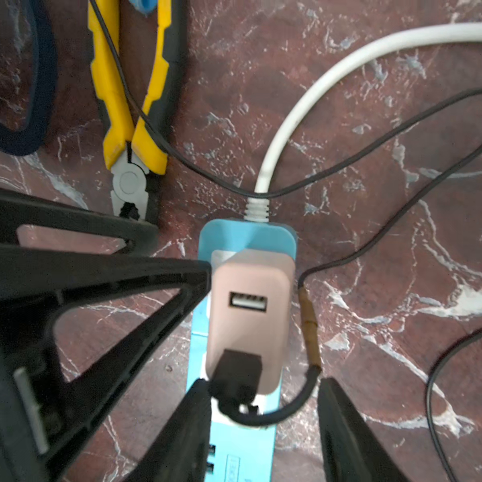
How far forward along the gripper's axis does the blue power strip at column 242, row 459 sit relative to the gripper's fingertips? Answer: The blue power strip at column 242, row 459: 15 mm.
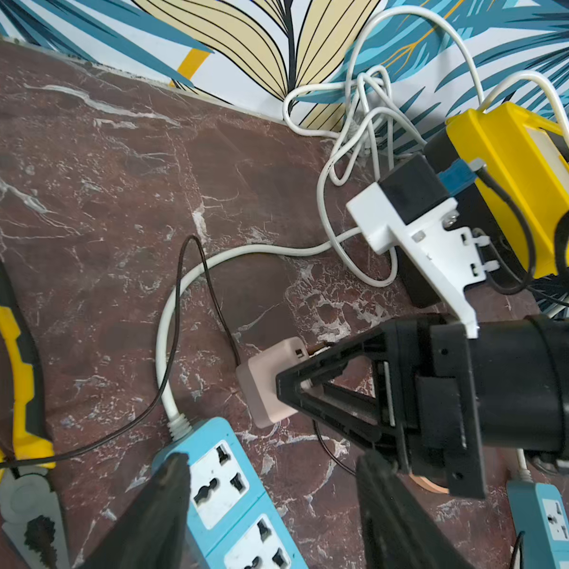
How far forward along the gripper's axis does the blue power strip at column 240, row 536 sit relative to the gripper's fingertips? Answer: The blue power strip at column 240, row 536: 46 mm.
